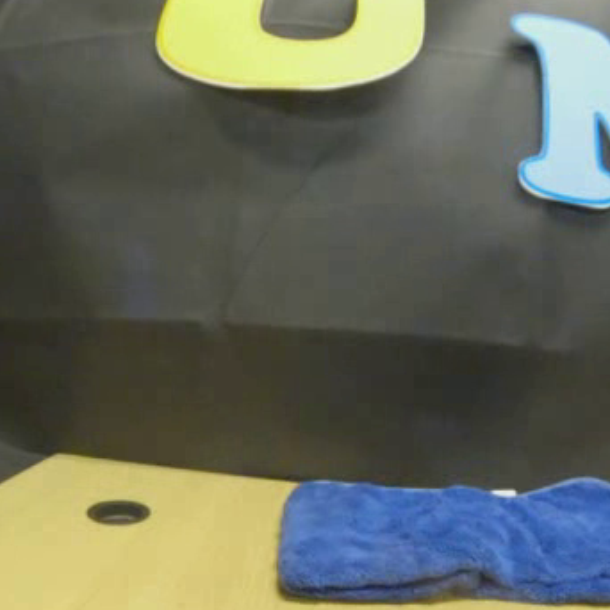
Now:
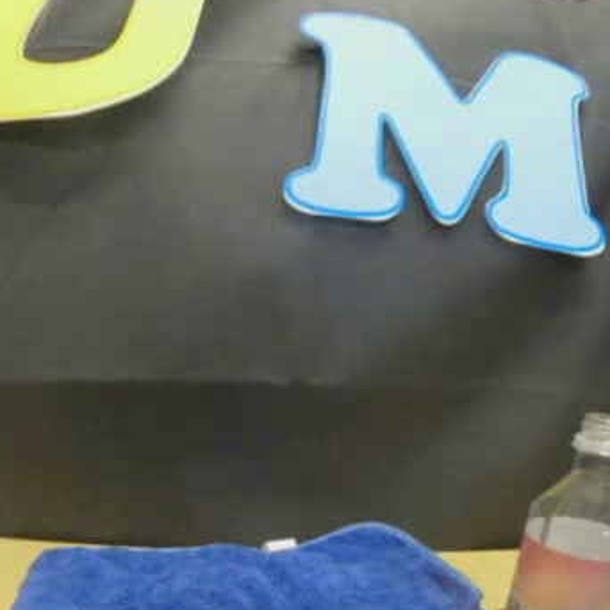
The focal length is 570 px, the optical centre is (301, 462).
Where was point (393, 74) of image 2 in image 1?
[600, 75]
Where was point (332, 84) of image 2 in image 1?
[550, 81]
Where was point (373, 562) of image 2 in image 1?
[593, 513]
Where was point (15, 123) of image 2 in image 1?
[269, 92]
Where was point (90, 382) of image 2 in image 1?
[345, 335]
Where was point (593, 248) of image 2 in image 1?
out of view
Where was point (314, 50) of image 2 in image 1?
[527, 48]
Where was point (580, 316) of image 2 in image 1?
out of view
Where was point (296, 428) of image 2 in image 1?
[527, 390]
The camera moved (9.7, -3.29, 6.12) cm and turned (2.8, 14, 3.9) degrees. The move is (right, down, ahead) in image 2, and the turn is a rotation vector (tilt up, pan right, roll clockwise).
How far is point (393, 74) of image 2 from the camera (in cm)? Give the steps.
Match in image 1: (600, 75)
Lens distortion: too large to triangulate
Depth ≈ 48.9 cm
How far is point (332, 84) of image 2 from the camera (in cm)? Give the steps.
Match in image 1: (550, 81)
Lens distortion: too large to triangulate
Depth ≈ 48.6 cm
